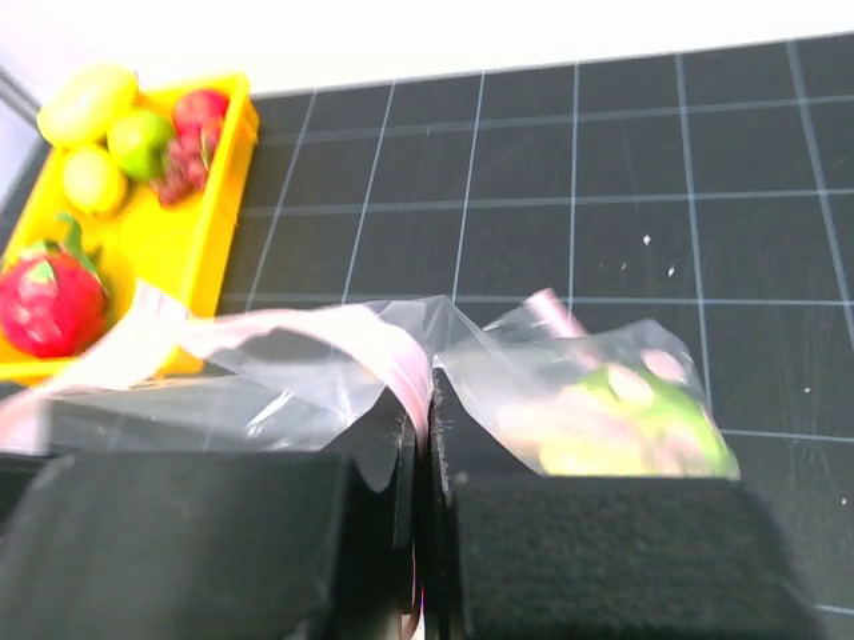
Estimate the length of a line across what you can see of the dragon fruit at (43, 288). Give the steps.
Physical span ≈ 11.5 cm
Edges: (28, 248), (70, 355)
Span in pixels = √((70 − 28)² + (355 − 248)²) = 115 px
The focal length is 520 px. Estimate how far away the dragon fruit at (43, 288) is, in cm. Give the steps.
Depth = focal length × physical span ÷ span in pixels = 520 × 11.5 ÷ 115 = 52.0 cm
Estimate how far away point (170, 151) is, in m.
0.575
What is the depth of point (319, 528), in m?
0.034
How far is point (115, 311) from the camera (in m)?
0.567
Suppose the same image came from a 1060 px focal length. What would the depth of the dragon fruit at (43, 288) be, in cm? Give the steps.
Depth = focal length × physical span ÷ span in pixels = 1060 × 11.5 ÷ 115 = 106.0 cm
